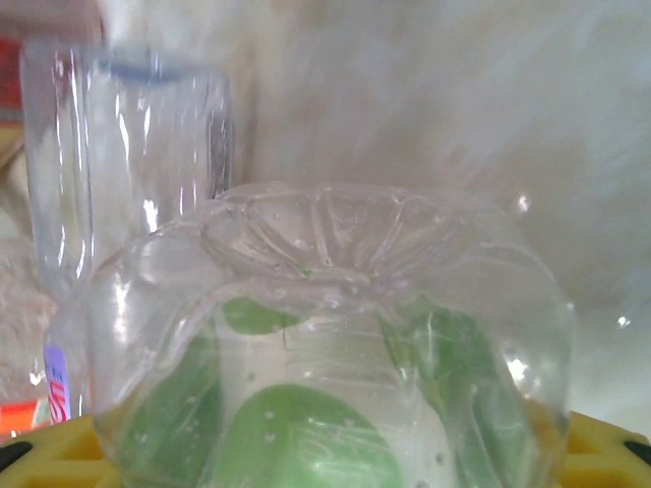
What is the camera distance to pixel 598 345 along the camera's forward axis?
0.341 feet

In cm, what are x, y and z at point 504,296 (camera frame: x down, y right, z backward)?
(1.3, 4.7, -10.4)

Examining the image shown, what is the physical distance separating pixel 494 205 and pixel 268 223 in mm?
69

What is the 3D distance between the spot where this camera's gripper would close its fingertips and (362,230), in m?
0.049

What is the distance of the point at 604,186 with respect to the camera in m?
0.096

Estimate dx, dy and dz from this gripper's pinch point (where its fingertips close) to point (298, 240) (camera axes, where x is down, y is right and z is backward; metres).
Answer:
(-0.038, -0.009, -0.036)

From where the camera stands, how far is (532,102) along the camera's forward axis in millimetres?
98

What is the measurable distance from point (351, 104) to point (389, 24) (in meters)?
0.023

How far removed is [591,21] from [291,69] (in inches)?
3.12

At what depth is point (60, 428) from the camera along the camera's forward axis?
0.068m

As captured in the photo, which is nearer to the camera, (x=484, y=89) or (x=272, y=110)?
(x=484, y=89)

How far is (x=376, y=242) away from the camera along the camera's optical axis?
116 millimetres

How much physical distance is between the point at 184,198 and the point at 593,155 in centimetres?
12.5

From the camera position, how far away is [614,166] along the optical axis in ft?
0.308

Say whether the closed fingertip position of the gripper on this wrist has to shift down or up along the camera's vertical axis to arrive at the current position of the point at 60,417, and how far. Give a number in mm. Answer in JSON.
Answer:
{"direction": "down", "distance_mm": 18}

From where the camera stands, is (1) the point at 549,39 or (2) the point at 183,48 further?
(2) the point at 183,48

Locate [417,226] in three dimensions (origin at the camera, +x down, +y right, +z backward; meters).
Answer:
(-0.006, 0.026, -0.112)

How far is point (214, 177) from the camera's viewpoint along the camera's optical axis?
145 mm

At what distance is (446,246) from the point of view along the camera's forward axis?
0.355ft

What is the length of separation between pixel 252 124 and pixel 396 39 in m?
0.054

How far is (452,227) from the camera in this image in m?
0.109

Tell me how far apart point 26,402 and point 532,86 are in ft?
0.693

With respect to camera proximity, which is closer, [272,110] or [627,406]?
[627,406]

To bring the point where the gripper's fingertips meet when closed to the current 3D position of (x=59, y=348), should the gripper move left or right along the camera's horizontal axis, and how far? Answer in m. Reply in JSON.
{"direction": "left", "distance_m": 0.080}

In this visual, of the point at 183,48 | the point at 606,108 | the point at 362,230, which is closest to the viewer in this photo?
the point at 606,108

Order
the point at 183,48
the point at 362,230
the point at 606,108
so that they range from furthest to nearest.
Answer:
the point at 183,48 > the point at 362,230 > the point at 606,108

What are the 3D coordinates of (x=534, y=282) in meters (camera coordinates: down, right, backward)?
(0.009, 0.055, -0.104)
